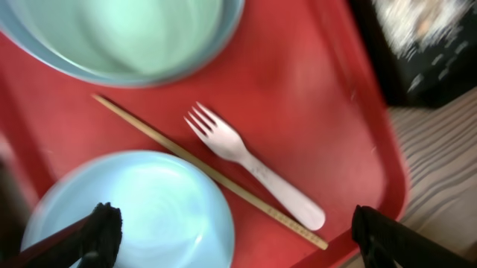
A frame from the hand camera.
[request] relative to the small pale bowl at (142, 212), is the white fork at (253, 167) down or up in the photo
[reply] up
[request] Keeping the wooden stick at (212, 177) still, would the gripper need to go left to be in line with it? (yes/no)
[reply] yes
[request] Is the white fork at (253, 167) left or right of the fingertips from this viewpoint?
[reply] right
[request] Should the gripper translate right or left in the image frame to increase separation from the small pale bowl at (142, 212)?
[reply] right
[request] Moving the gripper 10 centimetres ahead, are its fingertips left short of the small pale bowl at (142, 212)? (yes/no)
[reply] no
